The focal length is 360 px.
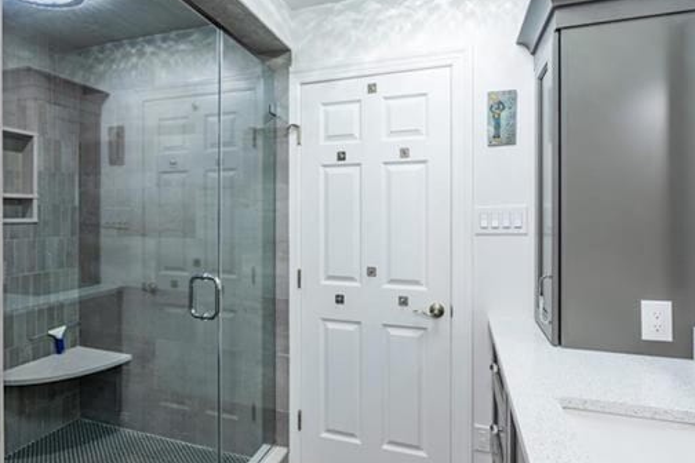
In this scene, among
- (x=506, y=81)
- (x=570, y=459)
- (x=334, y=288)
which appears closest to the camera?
(x=570, y=459)

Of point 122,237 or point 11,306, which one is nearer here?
point 11,306

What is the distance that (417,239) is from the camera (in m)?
1.81

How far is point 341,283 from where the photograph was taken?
1957 millimetres

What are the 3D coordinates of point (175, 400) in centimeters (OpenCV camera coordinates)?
(-87, 86, 194)

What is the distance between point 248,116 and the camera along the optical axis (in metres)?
1.96

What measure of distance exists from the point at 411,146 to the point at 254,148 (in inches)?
34.1

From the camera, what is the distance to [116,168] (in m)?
1.87

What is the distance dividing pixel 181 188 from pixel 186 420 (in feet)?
3.90

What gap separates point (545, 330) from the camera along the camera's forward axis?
1.40m

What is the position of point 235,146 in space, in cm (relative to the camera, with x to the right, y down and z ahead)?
(-59, -45, 193)

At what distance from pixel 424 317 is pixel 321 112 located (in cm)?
122

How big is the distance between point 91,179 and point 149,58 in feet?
2.17

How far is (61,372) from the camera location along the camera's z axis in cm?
184

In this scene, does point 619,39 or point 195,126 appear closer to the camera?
point 619,39

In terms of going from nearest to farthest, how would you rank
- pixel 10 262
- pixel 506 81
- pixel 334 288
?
pixel 10 262
pixel 506 81
pixel 334 288

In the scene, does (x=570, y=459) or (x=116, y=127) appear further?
(x=116, y=127)

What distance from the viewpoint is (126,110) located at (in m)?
1.86

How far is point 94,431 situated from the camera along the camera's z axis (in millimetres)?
1926

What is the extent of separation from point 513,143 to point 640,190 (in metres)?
0.58

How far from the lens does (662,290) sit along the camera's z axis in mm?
1176

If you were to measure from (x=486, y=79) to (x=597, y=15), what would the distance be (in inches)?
20.5

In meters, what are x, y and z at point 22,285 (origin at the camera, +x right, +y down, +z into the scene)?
(-1.27, 0.21, 1.51)
